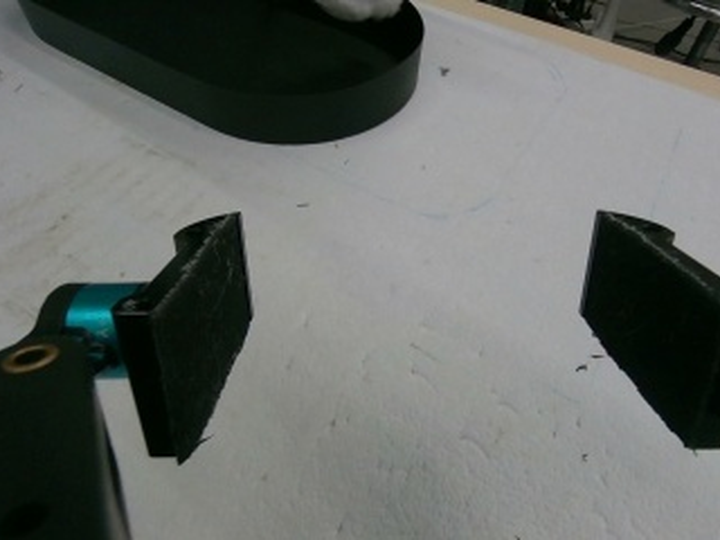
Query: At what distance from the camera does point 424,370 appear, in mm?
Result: 182
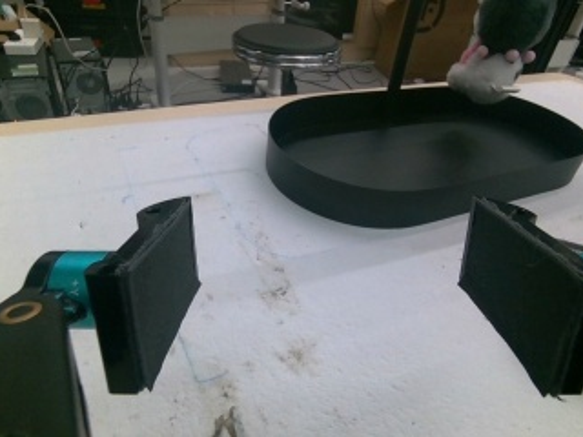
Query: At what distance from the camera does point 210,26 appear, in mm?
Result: 1714
